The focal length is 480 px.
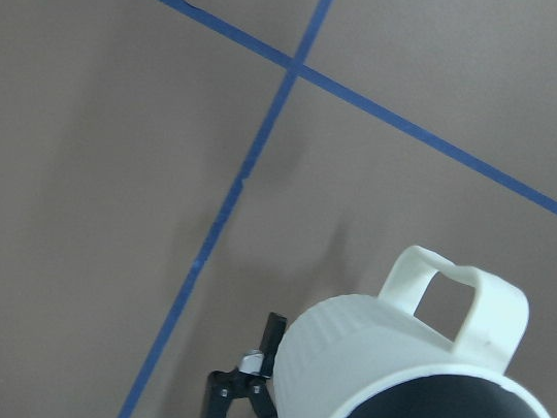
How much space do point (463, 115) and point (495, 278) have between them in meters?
0.244

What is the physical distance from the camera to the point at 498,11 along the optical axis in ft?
1.363

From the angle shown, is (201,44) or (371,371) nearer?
(371,371)

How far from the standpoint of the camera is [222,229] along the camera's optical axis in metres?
0.405

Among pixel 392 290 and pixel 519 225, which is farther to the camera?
pixel 519 225

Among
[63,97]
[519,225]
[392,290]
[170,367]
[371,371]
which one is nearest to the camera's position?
[371,371]

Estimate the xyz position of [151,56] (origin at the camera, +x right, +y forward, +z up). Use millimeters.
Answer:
(-101, 382, 121)

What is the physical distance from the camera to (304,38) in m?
0.397

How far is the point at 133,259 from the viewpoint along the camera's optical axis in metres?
0.398

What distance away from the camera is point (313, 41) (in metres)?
0.398

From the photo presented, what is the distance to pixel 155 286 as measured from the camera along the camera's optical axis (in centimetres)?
40.3

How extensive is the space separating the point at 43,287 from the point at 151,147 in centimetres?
14.7

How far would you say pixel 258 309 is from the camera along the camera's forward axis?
41.7 cm

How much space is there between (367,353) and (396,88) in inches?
10.86

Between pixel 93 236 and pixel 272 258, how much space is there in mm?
151

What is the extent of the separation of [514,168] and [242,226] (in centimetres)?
24.6

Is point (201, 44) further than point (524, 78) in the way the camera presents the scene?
No

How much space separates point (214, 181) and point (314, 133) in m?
0.093

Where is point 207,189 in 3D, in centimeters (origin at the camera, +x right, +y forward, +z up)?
(-5.9, 40.0, 1.6)

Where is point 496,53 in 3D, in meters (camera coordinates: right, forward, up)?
(0.186, 0.419, 0.133)

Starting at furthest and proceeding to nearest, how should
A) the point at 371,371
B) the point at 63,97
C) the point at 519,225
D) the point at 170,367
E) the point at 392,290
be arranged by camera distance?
the point at 519,225, the point at 170,367, the point at 63,97, the point at 392,290, the point at 371,371

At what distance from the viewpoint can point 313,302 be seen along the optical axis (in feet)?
1.388

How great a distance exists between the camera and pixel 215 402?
1.020 ft
